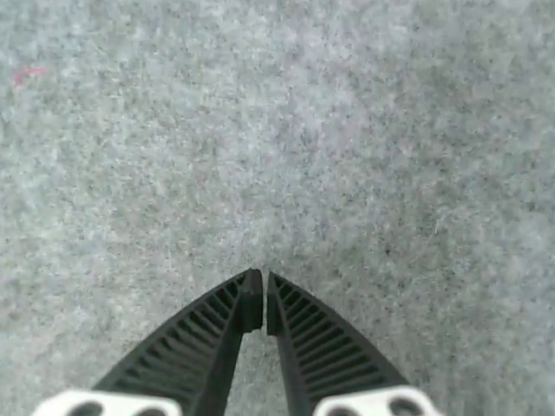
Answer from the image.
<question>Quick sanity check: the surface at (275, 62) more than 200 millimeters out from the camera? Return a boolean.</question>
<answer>False</answer>
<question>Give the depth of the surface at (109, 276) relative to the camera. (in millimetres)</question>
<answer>135</answer>
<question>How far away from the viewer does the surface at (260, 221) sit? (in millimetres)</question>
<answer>139</answer>
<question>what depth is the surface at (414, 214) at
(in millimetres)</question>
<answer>141</answer>
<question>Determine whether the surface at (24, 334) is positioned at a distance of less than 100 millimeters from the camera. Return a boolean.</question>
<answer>False</answer>
